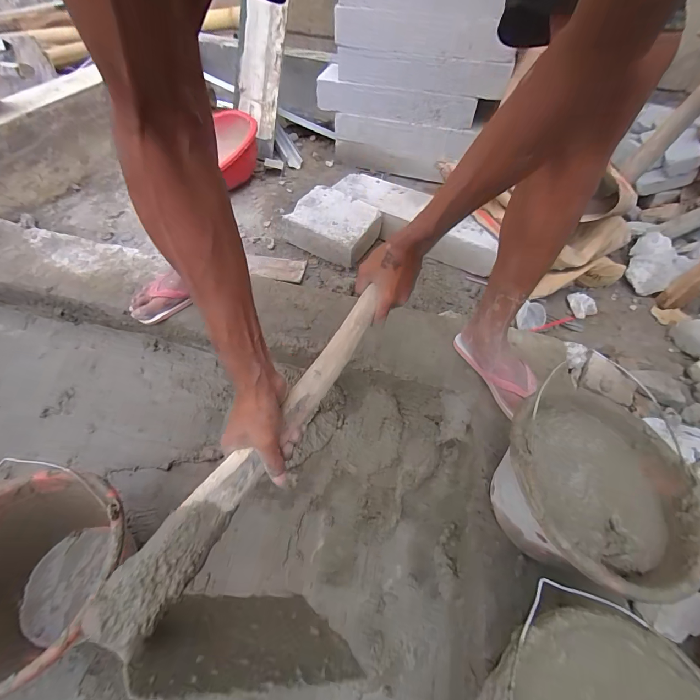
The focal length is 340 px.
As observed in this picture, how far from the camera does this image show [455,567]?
1.826 ft

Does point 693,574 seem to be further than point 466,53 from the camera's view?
No

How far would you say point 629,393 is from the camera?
29.05 inches

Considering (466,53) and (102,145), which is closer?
(466,53)

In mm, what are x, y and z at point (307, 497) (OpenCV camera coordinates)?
(-77, 271, 631)

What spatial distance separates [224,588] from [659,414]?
35.83 inches

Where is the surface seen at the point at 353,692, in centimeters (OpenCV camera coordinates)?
(0.5, 47.8, 48.0)

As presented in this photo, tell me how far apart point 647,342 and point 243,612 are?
3.430 feet

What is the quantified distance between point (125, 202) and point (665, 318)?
1.682 metres

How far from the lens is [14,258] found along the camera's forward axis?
814 mm

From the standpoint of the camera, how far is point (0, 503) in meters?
0.462

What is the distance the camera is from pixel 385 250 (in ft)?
1.592

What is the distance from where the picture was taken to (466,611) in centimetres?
48.5

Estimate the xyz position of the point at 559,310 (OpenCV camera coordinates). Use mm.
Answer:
(591, -113, 969)

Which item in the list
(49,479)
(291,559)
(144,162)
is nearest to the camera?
(144,162)

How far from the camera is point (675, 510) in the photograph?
1.384ft

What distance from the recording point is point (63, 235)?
87.8 centimetres

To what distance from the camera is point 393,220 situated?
1079 mm

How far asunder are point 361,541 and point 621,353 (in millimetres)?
760

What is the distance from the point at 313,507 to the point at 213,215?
51.2 centimetres

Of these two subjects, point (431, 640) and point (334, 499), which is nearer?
point (431, 640)

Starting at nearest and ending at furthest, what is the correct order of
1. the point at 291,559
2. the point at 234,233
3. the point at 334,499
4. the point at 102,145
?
the point at 234,233 < the point at 291,559 < the point at 334,499 < the point at 102,145

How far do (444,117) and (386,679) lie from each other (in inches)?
59.39
